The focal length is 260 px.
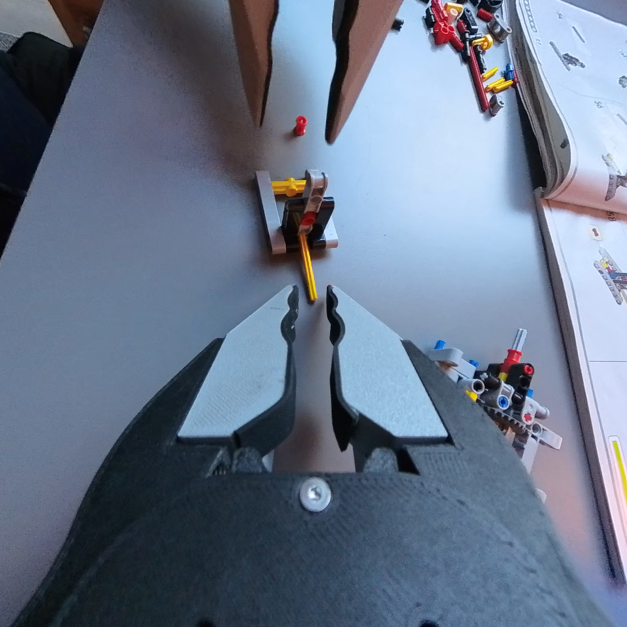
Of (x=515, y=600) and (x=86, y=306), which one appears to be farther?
(x=86, y=306)

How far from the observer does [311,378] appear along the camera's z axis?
5.76 inches

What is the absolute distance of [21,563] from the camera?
4.11 inches

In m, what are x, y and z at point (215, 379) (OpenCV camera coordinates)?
(-0.030, 0.020, 0.079)

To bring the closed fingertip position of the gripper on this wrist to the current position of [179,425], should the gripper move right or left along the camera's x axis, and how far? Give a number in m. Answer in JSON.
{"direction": "left", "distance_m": 0.033}

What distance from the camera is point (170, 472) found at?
57 millimetres

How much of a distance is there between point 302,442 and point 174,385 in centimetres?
8.4

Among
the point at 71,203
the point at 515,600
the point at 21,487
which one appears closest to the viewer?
the point at 515,600

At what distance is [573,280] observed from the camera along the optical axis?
199 mm

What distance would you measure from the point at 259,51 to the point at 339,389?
15.0cm

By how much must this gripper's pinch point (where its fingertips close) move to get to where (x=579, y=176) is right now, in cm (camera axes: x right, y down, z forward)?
(20.1, -8.9, 4.5)

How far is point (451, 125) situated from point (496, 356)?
0.185 metres

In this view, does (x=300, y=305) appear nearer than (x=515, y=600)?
No

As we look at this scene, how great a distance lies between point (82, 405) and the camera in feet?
0.394

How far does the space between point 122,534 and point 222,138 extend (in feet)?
0.629

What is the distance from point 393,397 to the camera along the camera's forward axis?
74 mm

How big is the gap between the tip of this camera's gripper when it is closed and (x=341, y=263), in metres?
0.028

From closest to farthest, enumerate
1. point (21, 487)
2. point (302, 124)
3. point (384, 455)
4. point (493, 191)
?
point (384, 455)
point (21, 487)
point (302, 124)
point (493, 191)

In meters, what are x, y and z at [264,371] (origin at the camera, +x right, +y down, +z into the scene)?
(-0.015, 0.018, 0.082)

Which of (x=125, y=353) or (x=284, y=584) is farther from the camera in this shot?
(x=125, y=353)

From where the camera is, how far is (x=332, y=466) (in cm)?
13.9

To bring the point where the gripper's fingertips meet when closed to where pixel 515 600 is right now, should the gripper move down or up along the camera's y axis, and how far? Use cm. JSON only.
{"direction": "down", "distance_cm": 5.6}

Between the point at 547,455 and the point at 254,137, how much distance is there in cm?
27.7

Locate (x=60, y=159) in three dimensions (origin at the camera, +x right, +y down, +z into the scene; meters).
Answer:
(-0.135, -0.082, 0.140)

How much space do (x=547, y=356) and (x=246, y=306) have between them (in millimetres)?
210

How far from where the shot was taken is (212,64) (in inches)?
6.87

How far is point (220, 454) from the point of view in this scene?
60 millimetres
